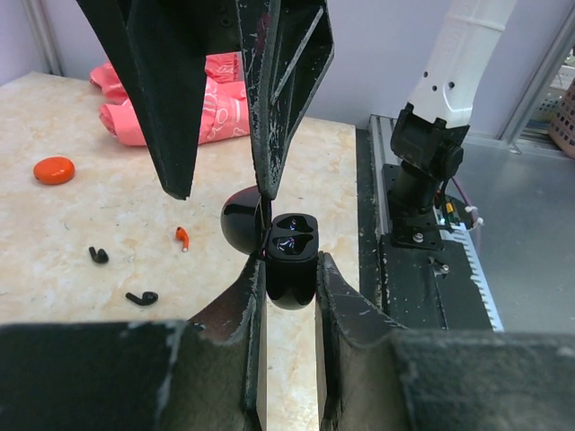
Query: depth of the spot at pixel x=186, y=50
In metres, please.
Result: Maybe 0.154 metres.
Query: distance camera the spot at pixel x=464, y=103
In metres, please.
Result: 0.405 metres, roughly.
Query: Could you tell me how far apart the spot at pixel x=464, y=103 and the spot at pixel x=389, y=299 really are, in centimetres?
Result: I get 24.3 centimetres.
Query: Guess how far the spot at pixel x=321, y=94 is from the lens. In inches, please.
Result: I'd estimate 30.0 inches.
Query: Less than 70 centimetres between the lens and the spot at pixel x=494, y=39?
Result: yes
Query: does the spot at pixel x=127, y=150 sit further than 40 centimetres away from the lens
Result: yes
